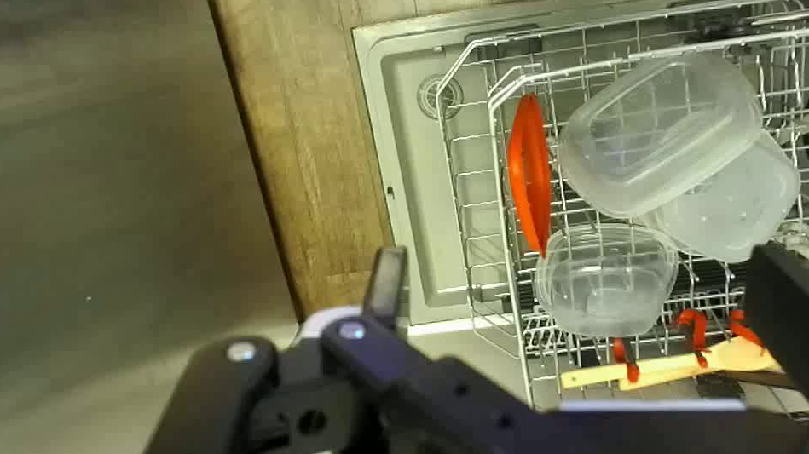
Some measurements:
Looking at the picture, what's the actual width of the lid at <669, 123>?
Close to 14.5 cm.
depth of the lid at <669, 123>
That's 69.1 cm.
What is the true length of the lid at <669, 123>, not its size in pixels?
Probably 21.6 cm.
